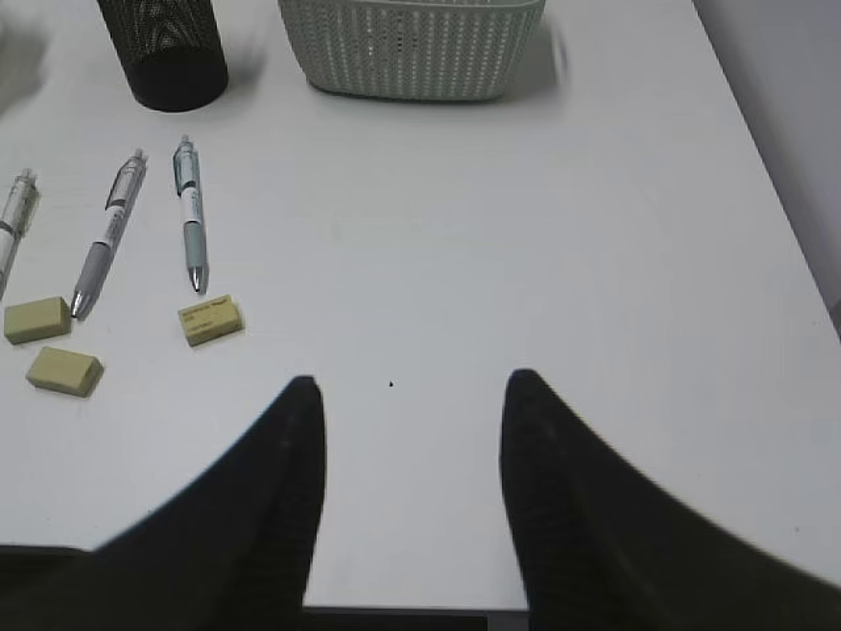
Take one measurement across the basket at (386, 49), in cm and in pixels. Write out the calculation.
Actual span ≈ 17.1 cm
Edges: (293, 50), (522, 50)
Span in pixels = 522 - 293 = 229 px
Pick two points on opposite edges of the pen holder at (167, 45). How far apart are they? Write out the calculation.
Actual span ≈ 7.1 cm
Edges: (121, 60), (218, 37)
Span in pixels = √((218 - 121)² + (60 - 37)²) = 100 px
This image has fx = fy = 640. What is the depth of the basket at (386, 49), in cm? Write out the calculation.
Depth = focal length × actual span / span in pixels = 640 × 17.1 / 229 = 47.8 cm
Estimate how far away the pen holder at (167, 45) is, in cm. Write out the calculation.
Depth = focal length × actual span / span in pixels = 640 × 7.1 / 100 = 45.4 cm
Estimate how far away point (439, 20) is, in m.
0.450
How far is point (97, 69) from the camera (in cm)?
51.9
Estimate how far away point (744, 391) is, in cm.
37.9
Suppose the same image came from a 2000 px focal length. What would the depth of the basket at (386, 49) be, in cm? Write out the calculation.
Depth = focal length × actual span / span in pixels = 2000 × 17.1 / 229 = 149.3 cm
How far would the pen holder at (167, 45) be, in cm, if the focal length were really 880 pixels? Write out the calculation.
Depth = focal length × actual span / span in pixels = 880 × 7.1 / 100 = 62.5 cm
